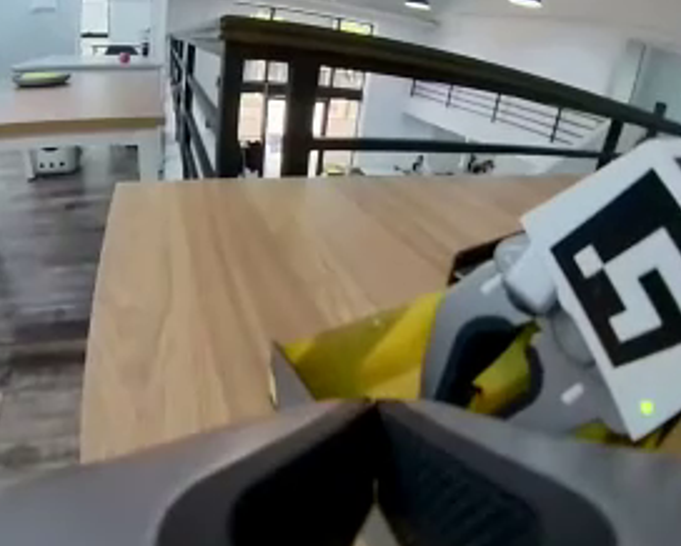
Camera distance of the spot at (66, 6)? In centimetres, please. 322
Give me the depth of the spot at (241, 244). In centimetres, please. 43
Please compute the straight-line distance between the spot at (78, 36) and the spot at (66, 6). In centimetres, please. 39
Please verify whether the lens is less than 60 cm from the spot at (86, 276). No.
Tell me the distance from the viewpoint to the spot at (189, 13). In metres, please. 5.48
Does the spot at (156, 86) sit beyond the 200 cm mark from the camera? No.
